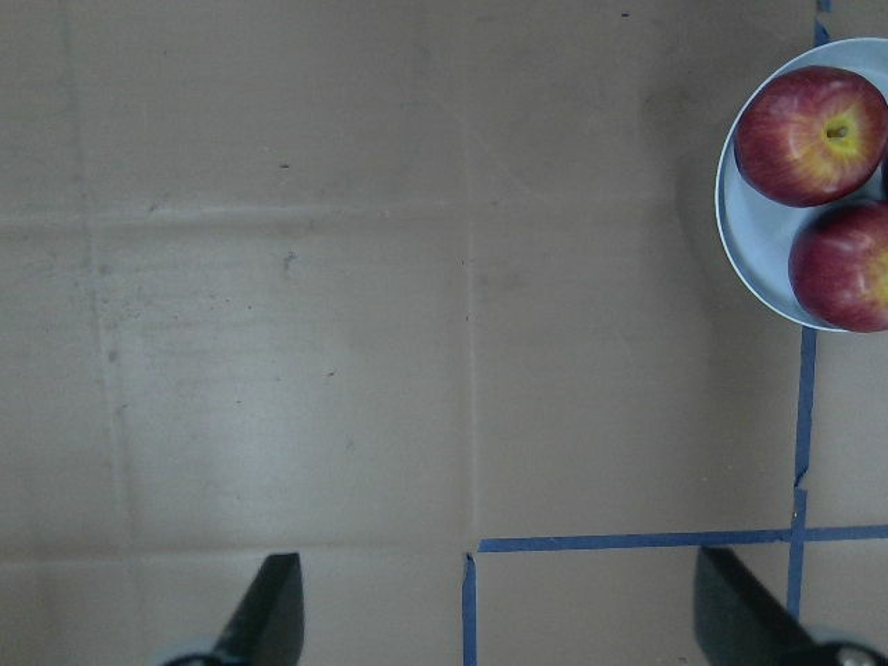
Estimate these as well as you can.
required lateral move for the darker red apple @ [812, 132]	right
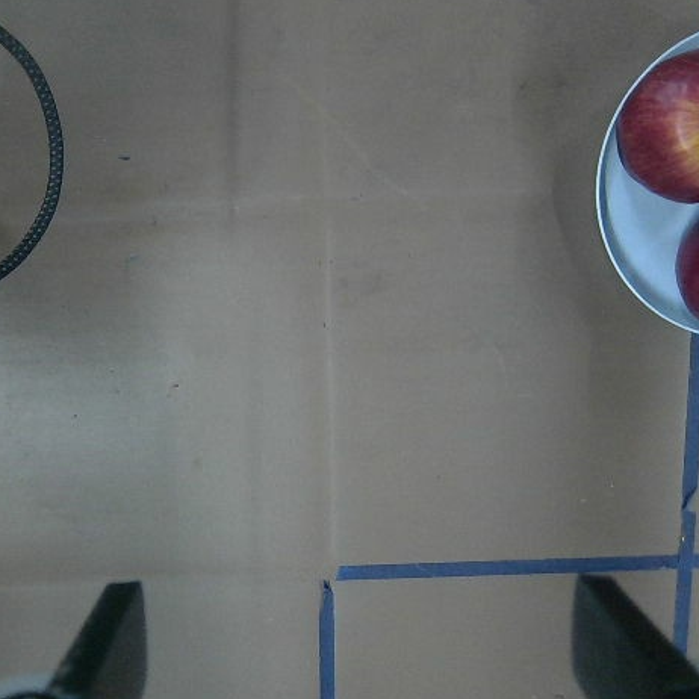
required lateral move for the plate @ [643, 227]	right
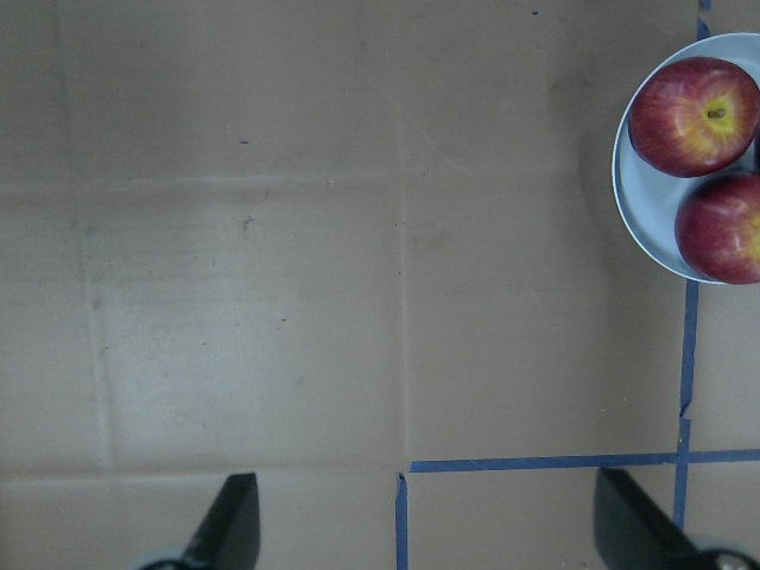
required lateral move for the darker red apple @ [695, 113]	right
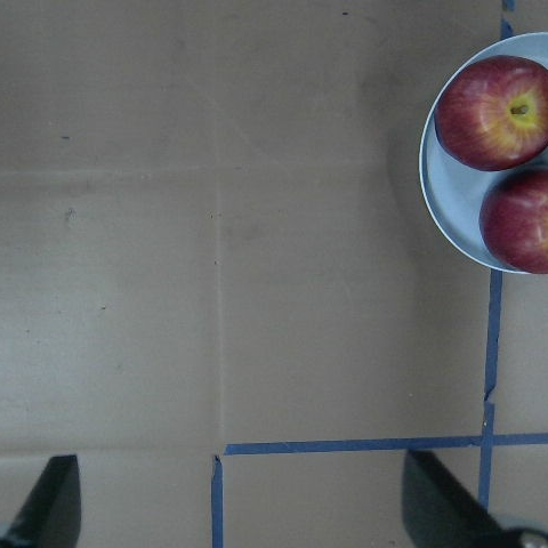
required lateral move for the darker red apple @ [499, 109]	right
